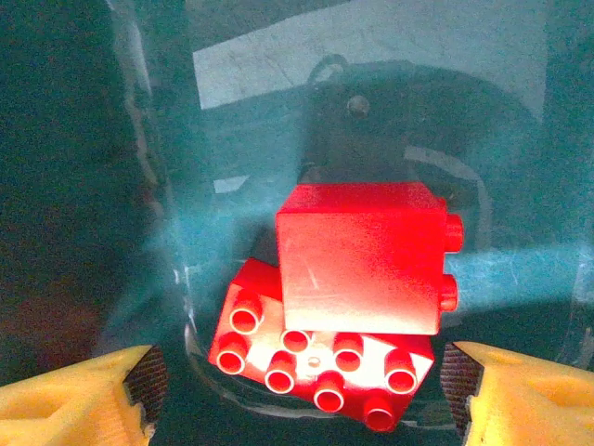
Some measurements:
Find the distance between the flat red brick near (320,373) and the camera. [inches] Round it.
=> 4 inches, roughly.
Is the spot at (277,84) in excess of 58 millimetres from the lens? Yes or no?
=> yes
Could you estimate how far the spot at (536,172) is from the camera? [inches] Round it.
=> Looks like 4 inches.
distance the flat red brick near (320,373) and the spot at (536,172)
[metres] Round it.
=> Straight line: 0.08 metres.
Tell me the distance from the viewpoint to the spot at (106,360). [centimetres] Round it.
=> About 8 centimetres.
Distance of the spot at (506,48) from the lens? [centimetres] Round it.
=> Depth: 9 centimetres.
